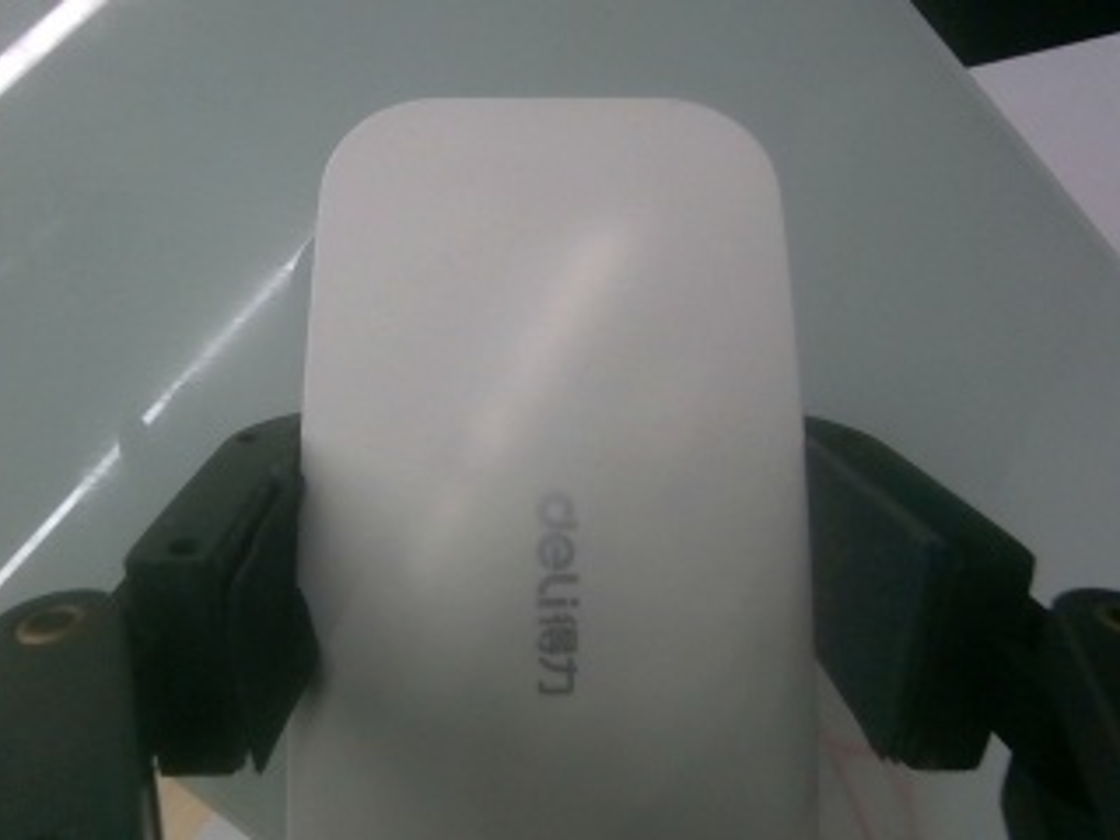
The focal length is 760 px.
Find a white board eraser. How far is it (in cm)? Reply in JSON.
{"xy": [554, 561], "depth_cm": 8.6}
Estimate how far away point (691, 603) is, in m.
0.085
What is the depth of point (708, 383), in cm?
9.0
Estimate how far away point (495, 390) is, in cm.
9.0
